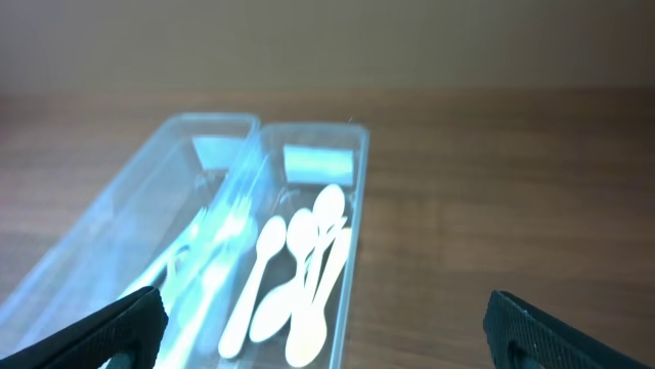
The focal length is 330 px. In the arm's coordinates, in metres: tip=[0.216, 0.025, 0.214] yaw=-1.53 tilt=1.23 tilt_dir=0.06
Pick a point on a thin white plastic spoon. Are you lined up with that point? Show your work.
Thin white plastic spoon: at (271, 316)
Where the gripper would land, going straight down: below the picture
Gap right in the picture ≈ -0.067 m
Gap up in the picture ≈ 0.097 m
Picture right, in the arm's axes = (cos(yaw), sin(yaw)) = (cos(-1.53), sin(-1.53)) = (0.041, -0.999)
Picture up, in the arm's axes = (-sin(yaw), cos(yaw)) = (0.999, 0.041)
Move = gap right · picture right + gap up · picture up = -0.067 · (0.041, -0.999) + 0.097 · (0.999, 0.041) = (0.094, 0.071) m
Target = tip + move = (0.216, 0.025) + (0.094, 0.071) = (0.310, 0.096) m
Distance to move = √(0.094² + 0.071²) = 0.118 m
Lined up (within 0.02 m)? 0.118 ≥ 0.02, so no
